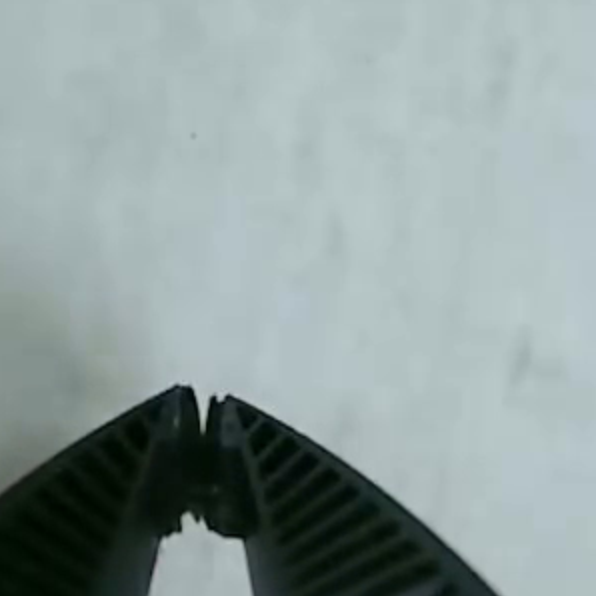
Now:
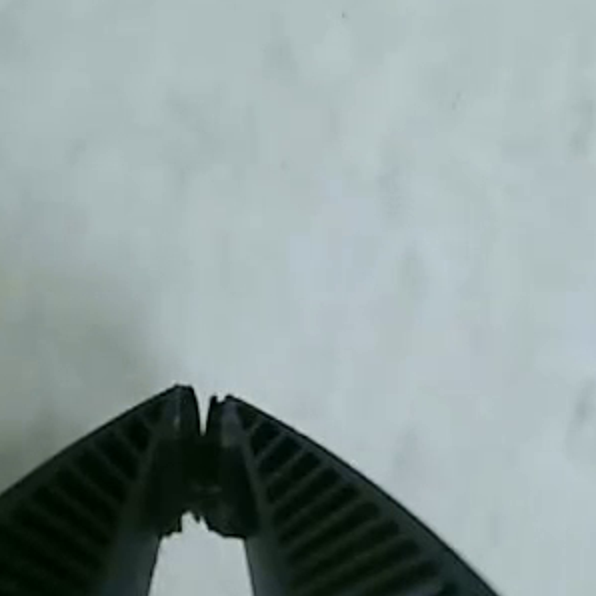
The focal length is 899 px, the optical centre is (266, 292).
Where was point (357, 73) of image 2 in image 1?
[268, 40]
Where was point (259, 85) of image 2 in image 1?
[167, 58]
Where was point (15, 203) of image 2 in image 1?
out of view
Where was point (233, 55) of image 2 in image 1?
[138, 29]
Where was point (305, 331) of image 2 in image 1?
[233, 305]
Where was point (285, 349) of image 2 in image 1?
[214, 324]
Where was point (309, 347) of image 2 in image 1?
[239, 320]
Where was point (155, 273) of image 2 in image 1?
[73, 256]
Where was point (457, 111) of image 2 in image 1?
[373, 73]
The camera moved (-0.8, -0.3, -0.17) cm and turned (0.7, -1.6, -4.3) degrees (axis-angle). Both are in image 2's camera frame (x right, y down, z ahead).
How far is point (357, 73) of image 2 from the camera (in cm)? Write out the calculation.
In image 1: (268, 40)
Lens distortion: small
Without the rotation = (268, 40) rotated by (-0.7, 1.6, 4.3) degrees = (311, 53)
Shift in x = 311 - 357 = -46 px
Pixels from centre = 311 - 266 = 45 px
Depth = (focal length * move right - pixels from centre * move ahead) / shift = (899 * (-0.8) - 45 * (-0.17)) / (-46) = (-719.2 - (-7.65)) / (-46) = -711.55 / (-46) = 15.5 cm
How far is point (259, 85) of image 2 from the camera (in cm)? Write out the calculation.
In image 1: (167, 58)
Lens distortion: small
Without the rotation = (167, 58) rotated by (-0.7, 1.6, 4.3) degrees = (210, 64)
Shift in x = 210 - 259 = -49 px
Pixels from centre = 210 - 266 = -56 px
Depth = (focal length * move right - pixels from centre * move ahead) / shift = (899 * (-0.8) - (-56) * (-0.17)) / (-49) = (-719.2 - 9.52) / (-49) = -728.72 / (-49) = 14.9 cm
